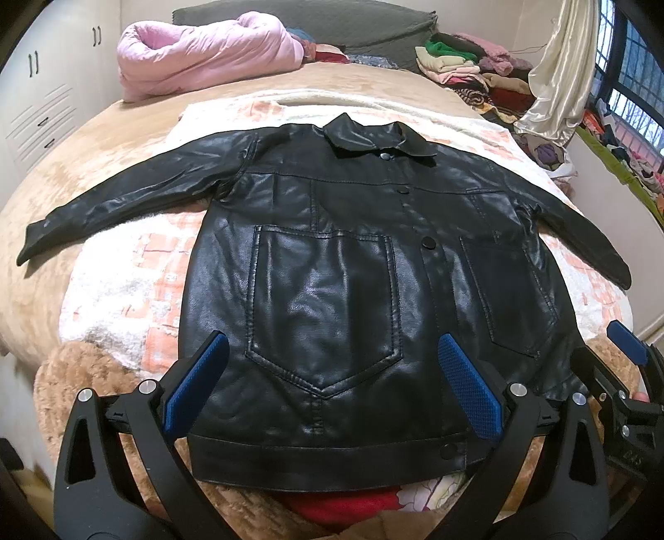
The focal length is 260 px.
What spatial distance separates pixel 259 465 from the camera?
137 mm

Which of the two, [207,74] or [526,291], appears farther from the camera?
[207,74]

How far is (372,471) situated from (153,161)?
0.474 metres

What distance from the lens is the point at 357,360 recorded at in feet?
0.621

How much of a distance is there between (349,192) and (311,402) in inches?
9.35

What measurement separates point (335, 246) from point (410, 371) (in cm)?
13.2

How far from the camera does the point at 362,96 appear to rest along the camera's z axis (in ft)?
2.075

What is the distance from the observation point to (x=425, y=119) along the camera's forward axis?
1.990ft

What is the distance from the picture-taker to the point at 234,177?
0.289m

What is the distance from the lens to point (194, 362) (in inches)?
3.20

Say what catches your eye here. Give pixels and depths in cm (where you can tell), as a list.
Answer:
- tan bedspread (104, 137)
- pink quilt (199, 54)
- black leather jacket (332, 258): 23.2 cm

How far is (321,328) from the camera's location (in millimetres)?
198

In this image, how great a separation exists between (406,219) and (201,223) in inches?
8.94

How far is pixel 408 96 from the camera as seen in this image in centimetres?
82.1

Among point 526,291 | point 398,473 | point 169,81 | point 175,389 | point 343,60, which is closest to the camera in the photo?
point 175,389

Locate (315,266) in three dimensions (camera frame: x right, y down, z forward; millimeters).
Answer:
(-15, 3, 227)

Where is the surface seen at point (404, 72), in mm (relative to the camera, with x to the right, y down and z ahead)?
(508, -1357, 1389)
